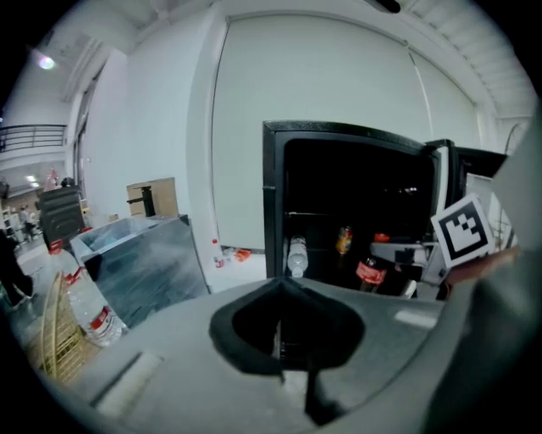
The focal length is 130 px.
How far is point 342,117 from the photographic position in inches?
25.19

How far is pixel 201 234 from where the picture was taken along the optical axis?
29.18 inches

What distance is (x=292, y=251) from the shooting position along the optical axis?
1.351ft

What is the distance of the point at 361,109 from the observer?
60.7 centimetres

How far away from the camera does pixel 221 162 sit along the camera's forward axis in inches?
30.94

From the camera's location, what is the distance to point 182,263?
1.925 feet

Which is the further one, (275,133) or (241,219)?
(241,219)

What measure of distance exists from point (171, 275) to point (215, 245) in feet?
1.194

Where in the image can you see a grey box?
(140, 263)

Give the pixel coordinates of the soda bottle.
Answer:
(371, 269)

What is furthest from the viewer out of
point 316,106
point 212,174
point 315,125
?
point 212,174

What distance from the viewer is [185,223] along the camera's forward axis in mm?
629

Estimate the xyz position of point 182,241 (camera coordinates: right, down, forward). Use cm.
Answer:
(-50.0, 14.6, 60.0)

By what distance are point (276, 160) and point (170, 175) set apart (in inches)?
29.92

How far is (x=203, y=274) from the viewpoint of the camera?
0.768m

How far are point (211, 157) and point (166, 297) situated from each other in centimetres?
85.7

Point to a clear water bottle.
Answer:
(296,255)

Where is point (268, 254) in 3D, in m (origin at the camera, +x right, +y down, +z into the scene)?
(-0.012, 0.074, 0.227)

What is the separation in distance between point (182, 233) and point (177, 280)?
0.820 feet

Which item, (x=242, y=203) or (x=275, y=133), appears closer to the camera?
(x=275, y=133)

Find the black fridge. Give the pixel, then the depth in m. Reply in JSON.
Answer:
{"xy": [273, 196], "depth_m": 0.205}
